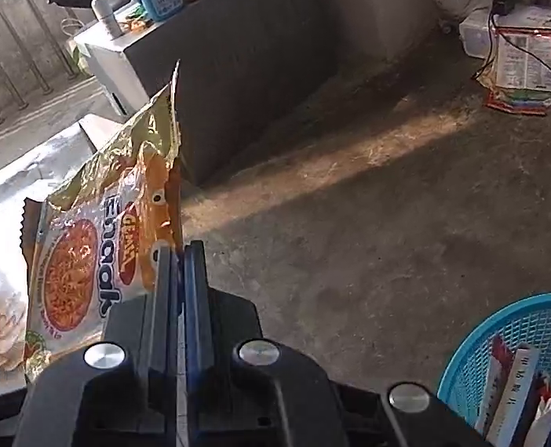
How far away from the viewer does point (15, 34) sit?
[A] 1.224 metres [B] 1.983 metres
[B] 1.983 metres
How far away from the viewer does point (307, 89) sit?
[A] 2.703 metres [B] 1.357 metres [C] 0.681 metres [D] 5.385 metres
[B] 1.357 metres
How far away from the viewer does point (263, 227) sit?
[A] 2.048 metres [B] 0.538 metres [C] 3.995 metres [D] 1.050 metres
[D] 1.050 metres
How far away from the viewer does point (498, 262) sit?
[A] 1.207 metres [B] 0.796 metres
[B] 0.796 metres
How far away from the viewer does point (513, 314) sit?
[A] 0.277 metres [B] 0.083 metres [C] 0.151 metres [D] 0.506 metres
[D] 0.506 metres
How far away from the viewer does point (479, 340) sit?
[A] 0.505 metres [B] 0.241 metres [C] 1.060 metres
[A] 0.505 metres
